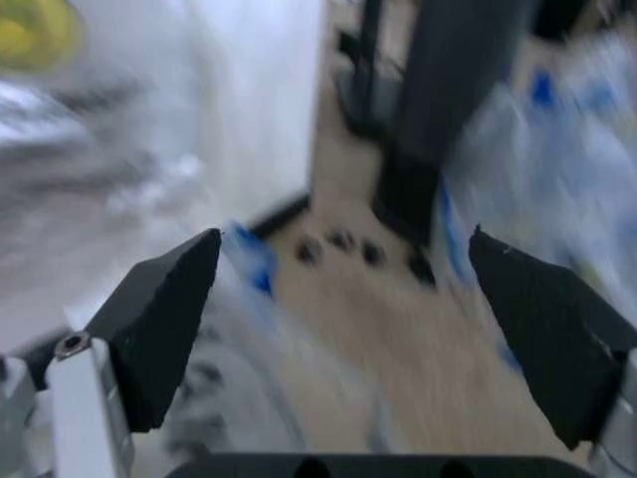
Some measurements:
What's the depth to the spot at pixel (x=172, y=118), in inches? Return JSON.
Answer:
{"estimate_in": 14.1}
Find out if the spot at pixel (x=622, y=203) is farther than 42 inches from the camera
Return JSON.
Answer:
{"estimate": false}
Say whether the spot at pixel (x=131, y=228) sits closer to the lens than the spot at pixel (x=420, y=142) does. Return JSON.
Answer:
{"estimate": true}
What's the range from the camera to the spot at pixel (x=326, y=349), in inches? Return JSON.
Answer:
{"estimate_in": 22.5}
